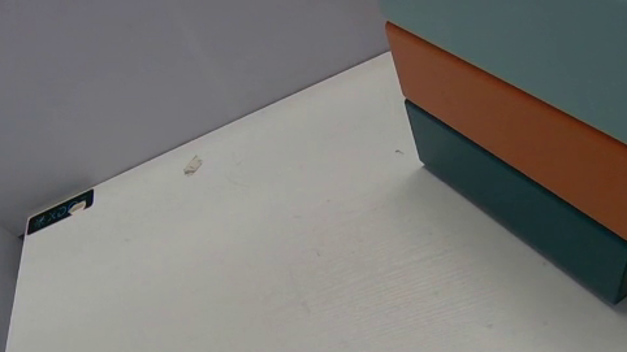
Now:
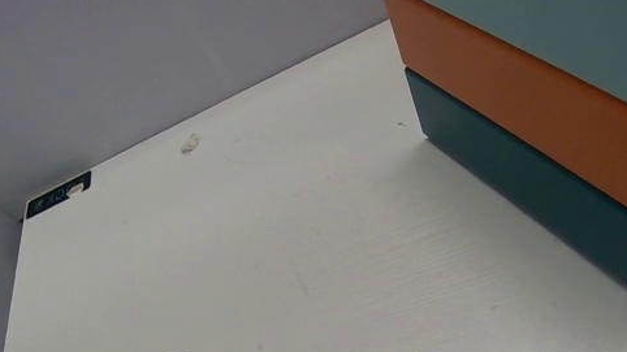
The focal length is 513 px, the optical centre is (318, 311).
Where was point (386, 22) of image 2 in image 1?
[388, 55]
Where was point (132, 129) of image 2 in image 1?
[135, 149]
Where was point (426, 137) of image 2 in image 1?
[422, 164]
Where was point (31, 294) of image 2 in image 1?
[32, 308]
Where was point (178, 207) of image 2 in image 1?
[181, 225]
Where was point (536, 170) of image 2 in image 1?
[529, 197]
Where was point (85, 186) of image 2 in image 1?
[87, 204]
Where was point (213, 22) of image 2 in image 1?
[220, 51]
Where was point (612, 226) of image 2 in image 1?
[600, 250]
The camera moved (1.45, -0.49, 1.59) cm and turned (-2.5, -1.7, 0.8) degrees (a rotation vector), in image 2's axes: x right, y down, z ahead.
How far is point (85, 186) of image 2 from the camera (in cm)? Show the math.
Same point in image 1: (87, 204)
Lens distortion: small
Corrected for the turn = (87, 204) rotated by (2.5, 1.7, -0.8) degrees = (101, 185)
Shift in x = 101 − 85 = 16 px
Pixels from centre = 101 − 318 = -217 px
Depth = (focal length × move right − pixels from centre × move ahead) ÷ shift = (513 × 1.45 − (-217) × 1.59) ÷ 16 = (743.85 − (-345.03)) ÷ 16 = 1088.88 ÷ 16 = 68.1 cm
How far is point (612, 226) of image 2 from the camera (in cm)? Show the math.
Same point in image 1: (600, 250)
Lens distortion: small
Corrected for the turn = (600, 250) rotated by (2.5, 1.7, -0.8) degrees = (621, 222)
Shift in x = 621 − 612 = 9 px, too small to triangulate
Depth ≈ 31.8 cm
